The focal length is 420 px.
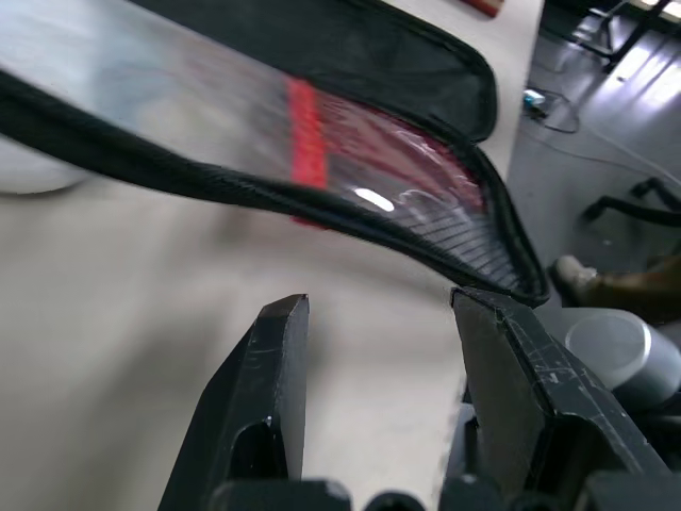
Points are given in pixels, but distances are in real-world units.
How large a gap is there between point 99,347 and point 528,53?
1.068 feet

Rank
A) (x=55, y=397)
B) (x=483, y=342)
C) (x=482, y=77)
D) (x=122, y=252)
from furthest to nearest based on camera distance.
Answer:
(x=482, y=77) > (x=122, y=252) > (x=55, y=397) > (x=483, y=342)

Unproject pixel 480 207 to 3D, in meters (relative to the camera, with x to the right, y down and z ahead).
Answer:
(0.064, -0.023, 0.191)

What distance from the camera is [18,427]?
0.373 feet

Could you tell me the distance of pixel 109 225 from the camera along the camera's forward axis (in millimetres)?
152

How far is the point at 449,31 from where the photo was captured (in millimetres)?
290

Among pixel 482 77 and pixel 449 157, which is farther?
pixel 482 77

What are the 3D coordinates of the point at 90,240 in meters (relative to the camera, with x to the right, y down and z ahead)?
(-0.089, -0.007, 0.148)

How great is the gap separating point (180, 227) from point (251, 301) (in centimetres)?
4.1

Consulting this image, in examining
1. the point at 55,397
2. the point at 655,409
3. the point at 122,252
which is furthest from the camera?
the point at 655,409

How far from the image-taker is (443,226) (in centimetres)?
17.5

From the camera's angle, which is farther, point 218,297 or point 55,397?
point 218,297

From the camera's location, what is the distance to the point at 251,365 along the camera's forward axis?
71 millimetres

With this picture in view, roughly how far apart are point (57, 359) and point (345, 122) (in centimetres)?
14.2

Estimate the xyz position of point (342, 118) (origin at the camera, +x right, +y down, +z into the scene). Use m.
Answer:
(0.001, -0.064, 0.190)

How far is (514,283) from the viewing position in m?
0.165

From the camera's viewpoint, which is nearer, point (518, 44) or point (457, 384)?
point (457, 384)

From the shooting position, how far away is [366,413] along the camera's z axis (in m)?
0.143

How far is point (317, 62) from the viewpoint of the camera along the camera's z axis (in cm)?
22.2

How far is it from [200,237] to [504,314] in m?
0.118

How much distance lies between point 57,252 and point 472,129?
19.7 cm

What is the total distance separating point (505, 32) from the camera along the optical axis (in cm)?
31.1
